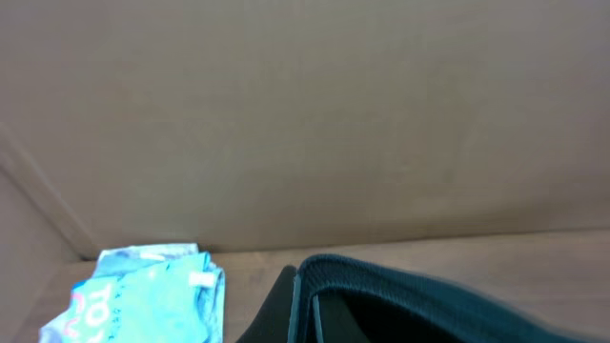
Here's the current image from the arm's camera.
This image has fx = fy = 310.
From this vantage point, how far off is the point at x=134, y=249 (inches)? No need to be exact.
Roughly 27in.
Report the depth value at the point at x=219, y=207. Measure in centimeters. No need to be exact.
Roughly 66cm.
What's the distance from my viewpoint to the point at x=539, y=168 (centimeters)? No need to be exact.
Roughly 62cm.
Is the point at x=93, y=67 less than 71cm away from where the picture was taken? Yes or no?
Yes.
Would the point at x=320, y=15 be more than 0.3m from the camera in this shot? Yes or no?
Yes.
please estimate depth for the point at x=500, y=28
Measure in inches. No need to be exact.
Roughly 17in.
